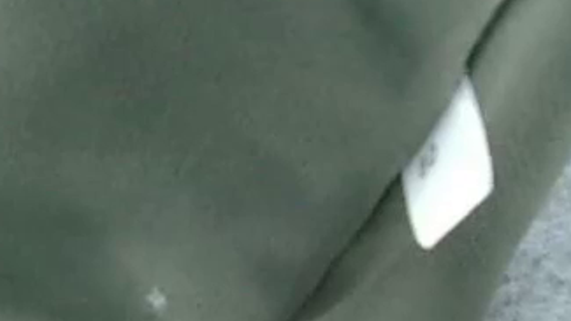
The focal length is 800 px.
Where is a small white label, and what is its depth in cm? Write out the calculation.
Position in the image: (447, 169)
Opposite edges: (422, 148), (491, 192)
Size in the image = √((491 - 422)² + (192 - 148)²) = 82 px
Physical size ≈ 1.2 cm
Depth = focal length · physical size / size in the image = 800 · 1.2 / 82 = 11.7 cm
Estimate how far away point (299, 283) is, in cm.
13.2
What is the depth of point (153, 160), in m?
0.12
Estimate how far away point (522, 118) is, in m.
0.12
